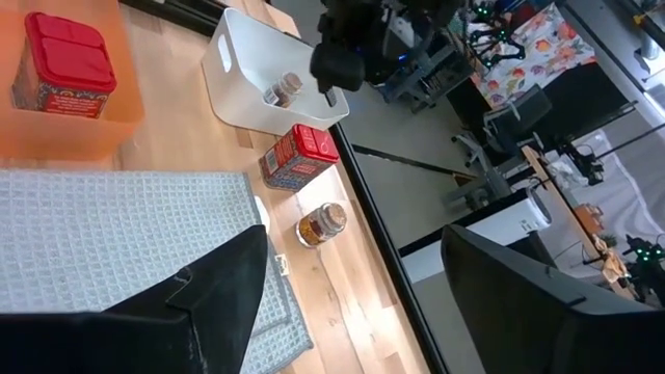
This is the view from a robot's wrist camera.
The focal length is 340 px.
TCP line-up move for the orange tray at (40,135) ... 8.9 inches to the left and 0.1 inches up
the grey cloth at (105,230) L/R of the gripper ... left
